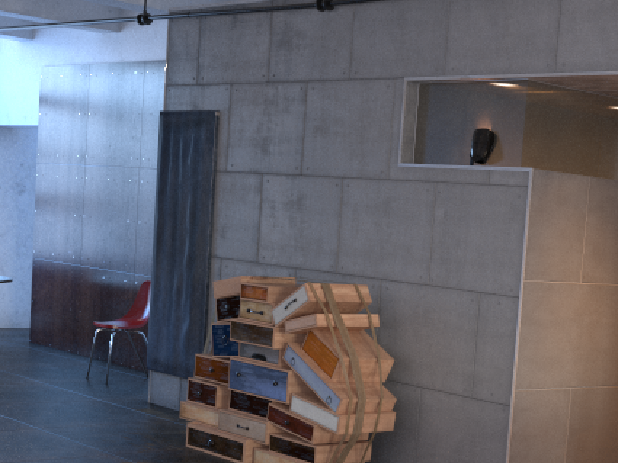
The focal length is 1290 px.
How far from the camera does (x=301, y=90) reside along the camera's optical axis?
995 cm

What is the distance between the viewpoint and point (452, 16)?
341 inches

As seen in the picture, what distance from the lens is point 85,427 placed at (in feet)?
33.1

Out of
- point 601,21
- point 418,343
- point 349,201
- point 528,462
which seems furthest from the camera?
point 349,201

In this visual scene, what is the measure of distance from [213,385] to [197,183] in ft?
6.91

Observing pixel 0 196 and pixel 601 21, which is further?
pixel 0 196

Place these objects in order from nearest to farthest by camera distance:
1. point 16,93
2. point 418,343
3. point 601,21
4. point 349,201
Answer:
point 601,21 → point 418,343 → point 349,201 → point 16,93

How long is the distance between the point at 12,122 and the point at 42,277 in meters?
2.02

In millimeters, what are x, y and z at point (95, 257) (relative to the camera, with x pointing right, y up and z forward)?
(-2262, -307, 14517)

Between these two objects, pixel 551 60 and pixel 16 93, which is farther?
pixel 16 93

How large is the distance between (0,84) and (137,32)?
10.4 feet

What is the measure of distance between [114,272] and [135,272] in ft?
1.47

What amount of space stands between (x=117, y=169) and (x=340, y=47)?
16.9 ft

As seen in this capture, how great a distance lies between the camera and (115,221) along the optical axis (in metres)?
14.2

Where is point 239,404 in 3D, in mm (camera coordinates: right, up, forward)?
(-490, -1218, 9204)

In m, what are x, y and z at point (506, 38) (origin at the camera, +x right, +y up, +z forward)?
(1.25, 1.23, 8.25)

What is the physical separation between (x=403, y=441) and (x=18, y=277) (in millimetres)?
9412

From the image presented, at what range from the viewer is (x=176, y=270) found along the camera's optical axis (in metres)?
11.2

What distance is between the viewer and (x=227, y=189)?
10.7 metres

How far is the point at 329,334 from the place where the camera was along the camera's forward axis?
28.3 feet

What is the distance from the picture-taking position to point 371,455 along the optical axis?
9.10m

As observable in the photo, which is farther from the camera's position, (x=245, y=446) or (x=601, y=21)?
(x=245, y=446)

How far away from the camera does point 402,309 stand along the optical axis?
29.2 feet
